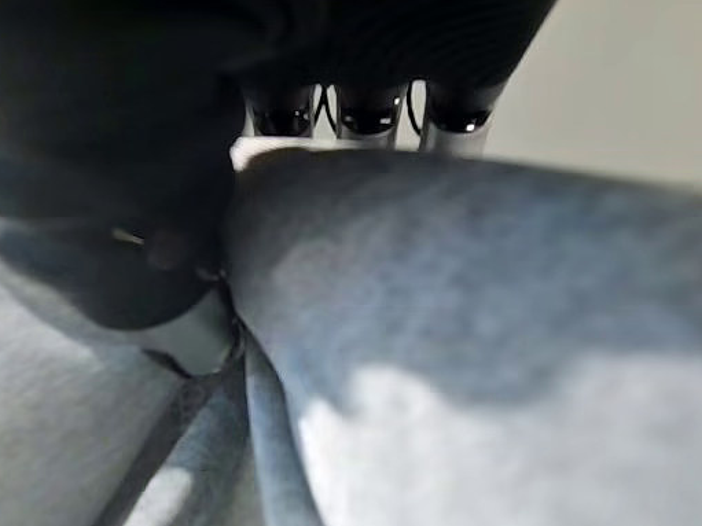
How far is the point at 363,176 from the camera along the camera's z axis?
0.264ft

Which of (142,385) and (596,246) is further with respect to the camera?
(142,385)

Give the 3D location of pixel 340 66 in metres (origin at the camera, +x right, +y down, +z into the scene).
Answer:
(-0.002, -0.033, 0.077)

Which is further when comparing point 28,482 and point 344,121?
point 344,121

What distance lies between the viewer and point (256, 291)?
8.4cm

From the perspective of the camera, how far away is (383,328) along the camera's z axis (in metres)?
0.066

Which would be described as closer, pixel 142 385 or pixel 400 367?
pixel 400 367

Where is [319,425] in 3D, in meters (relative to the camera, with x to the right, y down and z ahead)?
(-0.005, 0.026, 0.068)

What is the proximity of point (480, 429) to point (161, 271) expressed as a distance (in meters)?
0.057

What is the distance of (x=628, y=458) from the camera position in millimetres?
47

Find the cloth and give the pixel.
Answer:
[521, 407]

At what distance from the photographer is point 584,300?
0.057 meters

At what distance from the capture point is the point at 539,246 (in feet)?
0.206

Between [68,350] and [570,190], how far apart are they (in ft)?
0.315

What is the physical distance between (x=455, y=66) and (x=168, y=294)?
0.210 ft

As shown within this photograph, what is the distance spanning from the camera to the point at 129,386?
0.088 meters

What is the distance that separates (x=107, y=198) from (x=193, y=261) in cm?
2.0

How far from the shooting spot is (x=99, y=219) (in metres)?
0.063
